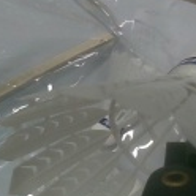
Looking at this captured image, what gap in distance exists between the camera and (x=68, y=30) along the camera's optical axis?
0.359 meters

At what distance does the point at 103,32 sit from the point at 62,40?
40 millimetres

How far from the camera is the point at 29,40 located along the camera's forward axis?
356 mm

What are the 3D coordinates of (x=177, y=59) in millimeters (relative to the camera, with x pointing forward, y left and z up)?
(348, -82, 40)

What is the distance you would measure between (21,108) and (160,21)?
16.2 centimetres

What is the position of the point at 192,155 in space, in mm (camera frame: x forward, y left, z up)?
(85, -24, -15)

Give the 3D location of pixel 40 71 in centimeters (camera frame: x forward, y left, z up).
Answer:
(33.9, 5.0, 2.4)

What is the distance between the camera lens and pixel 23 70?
0.345m

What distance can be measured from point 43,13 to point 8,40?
1.69 inches

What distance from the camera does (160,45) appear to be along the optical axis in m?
0.353

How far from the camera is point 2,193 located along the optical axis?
31.2 centimetres

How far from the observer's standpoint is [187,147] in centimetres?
8.7

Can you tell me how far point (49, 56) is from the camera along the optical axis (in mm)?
350

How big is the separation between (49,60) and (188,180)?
28.6 centimetres

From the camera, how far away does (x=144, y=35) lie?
1.170 feet

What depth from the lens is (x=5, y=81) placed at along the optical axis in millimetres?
341
